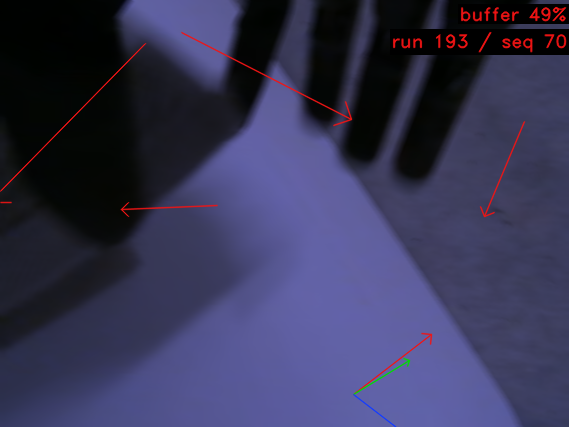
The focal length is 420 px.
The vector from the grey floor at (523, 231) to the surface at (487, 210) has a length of 4.2 cm.
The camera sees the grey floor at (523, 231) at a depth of 46.3 cm.
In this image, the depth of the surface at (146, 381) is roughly 21.8 cm.
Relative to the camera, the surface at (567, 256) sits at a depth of 45.1 cm.
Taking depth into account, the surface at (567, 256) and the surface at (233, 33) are 42.9 cm apart.
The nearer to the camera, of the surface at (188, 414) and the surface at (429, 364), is the surface at (188, 414).
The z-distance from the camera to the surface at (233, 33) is 46.8 cm.
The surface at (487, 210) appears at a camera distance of 47.3 cm.
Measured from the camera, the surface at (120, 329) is 22.0 cm away.
